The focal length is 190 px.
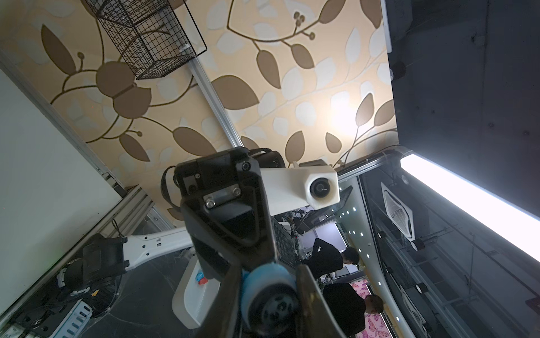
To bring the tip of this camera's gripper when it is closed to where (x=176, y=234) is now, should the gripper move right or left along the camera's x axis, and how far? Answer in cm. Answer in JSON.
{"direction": "left", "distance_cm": 22.1}

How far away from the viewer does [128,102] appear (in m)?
0.580

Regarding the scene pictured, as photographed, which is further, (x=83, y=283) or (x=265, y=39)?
(x=265, y=39)

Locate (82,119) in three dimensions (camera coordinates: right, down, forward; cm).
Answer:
(-58.8, -14.6, 59.1)

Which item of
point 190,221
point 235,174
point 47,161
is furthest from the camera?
point 47,161

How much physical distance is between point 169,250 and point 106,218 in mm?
262

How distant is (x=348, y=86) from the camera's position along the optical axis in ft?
1.906

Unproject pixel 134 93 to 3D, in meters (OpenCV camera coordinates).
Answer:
(-0.408, -0.213, 0.570)

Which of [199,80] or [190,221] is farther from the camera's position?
[199,80]

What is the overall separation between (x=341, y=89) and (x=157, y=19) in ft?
1.738

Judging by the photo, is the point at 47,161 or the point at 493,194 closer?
the point at 493,194

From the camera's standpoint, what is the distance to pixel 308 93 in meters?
0.585

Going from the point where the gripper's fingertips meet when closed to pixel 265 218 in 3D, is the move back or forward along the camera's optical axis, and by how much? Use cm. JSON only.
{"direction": "forward", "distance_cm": 1.8}

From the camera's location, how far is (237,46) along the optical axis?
0.524m

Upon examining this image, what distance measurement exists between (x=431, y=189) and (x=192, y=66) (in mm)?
709

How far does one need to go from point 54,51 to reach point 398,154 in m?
1.052

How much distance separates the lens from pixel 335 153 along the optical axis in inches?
26.58

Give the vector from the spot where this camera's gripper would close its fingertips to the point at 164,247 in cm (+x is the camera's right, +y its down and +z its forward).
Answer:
(-24.1, 11.8, 33.5)

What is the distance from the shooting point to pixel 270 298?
0.066m

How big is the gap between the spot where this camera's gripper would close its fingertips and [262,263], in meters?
0.011

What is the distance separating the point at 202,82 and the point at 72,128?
1.498ft

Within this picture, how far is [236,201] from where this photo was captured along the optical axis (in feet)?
0.477

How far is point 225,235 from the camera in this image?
109 mm

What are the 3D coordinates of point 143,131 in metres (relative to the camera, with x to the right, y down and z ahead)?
(-0.415, -0.113, 0.619)

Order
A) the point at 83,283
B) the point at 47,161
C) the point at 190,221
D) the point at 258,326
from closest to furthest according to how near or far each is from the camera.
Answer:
1. the point at 258,326
2. the point at 190,221
3. the point at 83,283
4. the point at 47,161

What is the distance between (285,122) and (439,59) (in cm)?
299.4

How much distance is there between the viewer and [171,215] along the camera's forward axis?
0.757m
